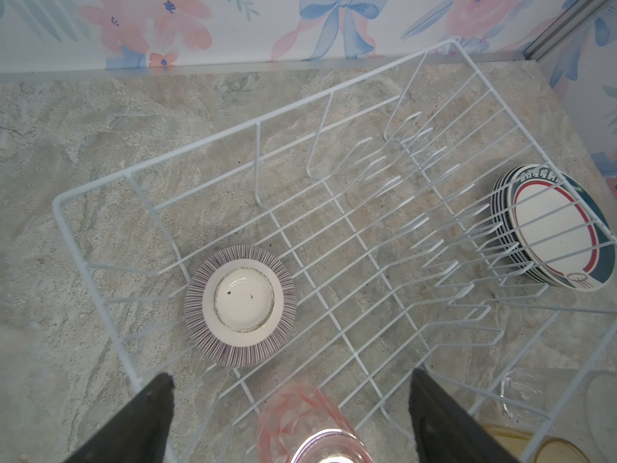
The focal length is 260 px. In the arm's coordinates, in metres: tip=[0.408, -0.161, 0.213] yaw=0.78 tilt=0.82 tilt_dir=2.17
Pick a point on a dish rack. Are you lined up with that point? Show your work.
Dish rack: at (350, 180)
Spot straight below the gripper: (254, 357)
Offset right in the picture ≈ 0.134 m
Offset up in the picture ≈ 0.206 m
Picture right, in the arm's axes = (cos(yaw), sin(yaw)) = (cos(0.78), sin(0.78)) = (0.711, 0.703)
Picture up, in the arm's axes = (-sin(yaw), cos(yaw)) = (-0.703, 0.711)
Move = offset right * picture right + offset up * picture up = 0.134 * (0.711, 0.703) + 0.206 * (-0.703, 0.711) = (-0.050, 0.241) m
New position = tip + move = (0.408, -0.161) + (-0.050, 0.241) = (0.358, 0.080) m
Distance to move = sqrt((-0.050)^2 + 0.241^2) = 0.246 m
Lined up (within 0.02 m)? 0.246 >= 0.02, so no
